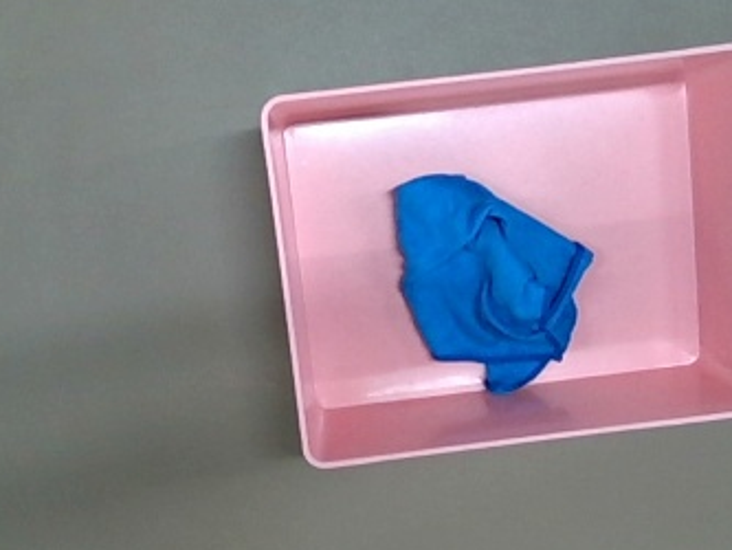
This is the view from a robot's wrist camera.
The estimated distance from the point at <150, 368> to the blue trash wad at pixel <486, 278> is 10.2 inches.
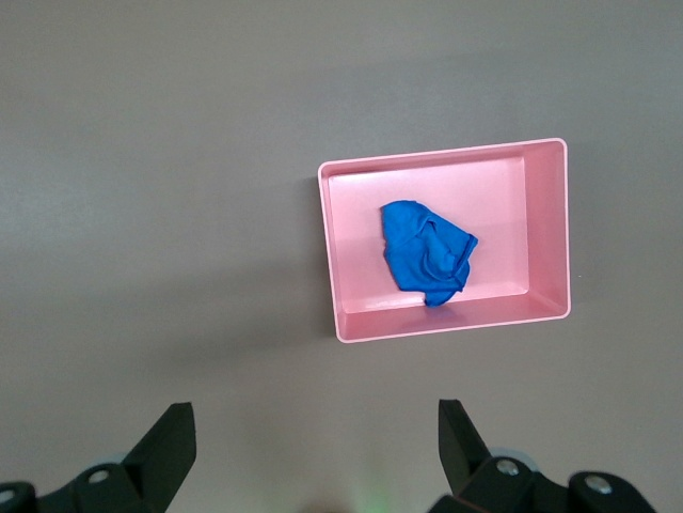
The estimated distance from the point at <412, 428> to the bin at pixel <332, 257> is 12.6 inches.
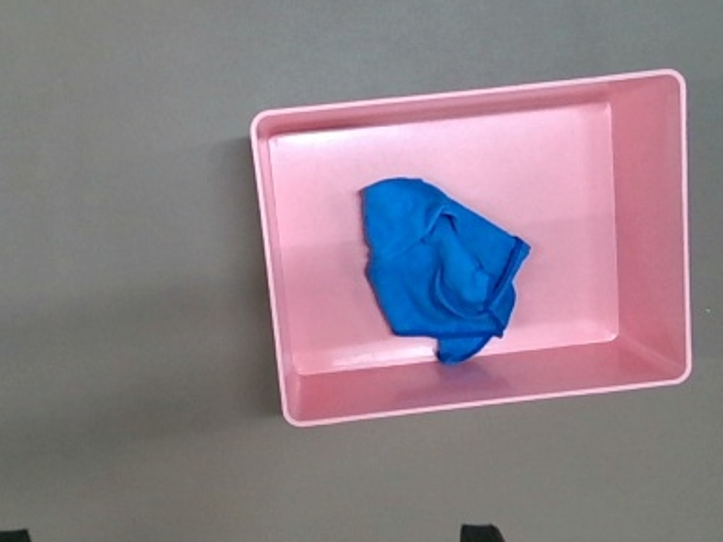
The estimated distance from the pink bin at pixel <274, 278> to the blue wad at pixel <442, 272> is 5.8 inches.
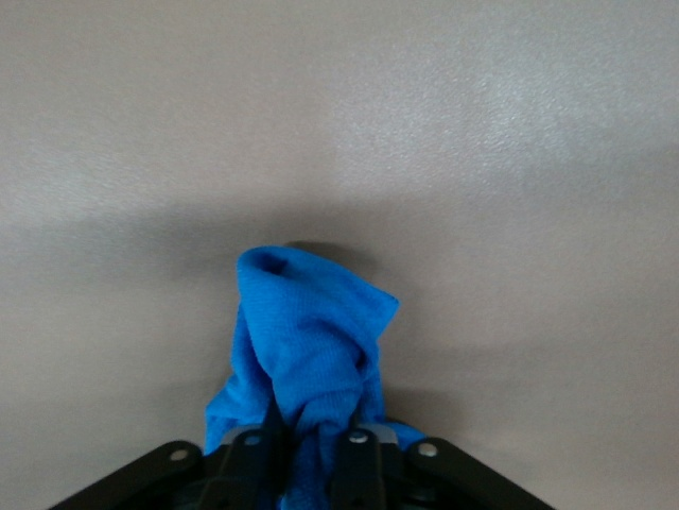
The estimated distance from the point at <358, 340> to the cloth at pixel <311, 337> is 0.6 inches.
